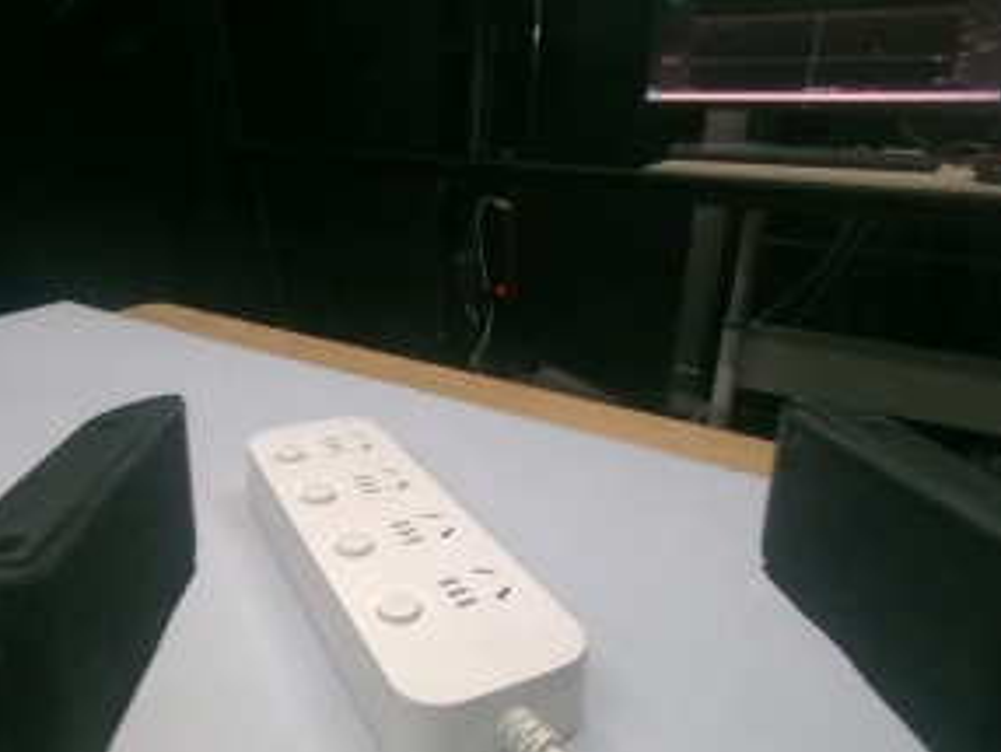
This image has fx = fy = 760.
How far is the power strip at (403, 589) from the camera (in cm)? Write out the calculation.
Actual size ≈ 7.4 cm
Edge pixels: (324, 642), (487, 534)
Size in pixels = √((487 − 324)² + (642 − 534)²) = 196 px
Distance from the camera = focal length × actual size / size in pixels = 760 × 7.4 / 196 = 28.7 cm
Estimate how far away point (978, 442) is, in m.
1.87
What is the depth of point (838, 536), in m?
0.09
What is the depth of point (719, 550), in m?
0.35
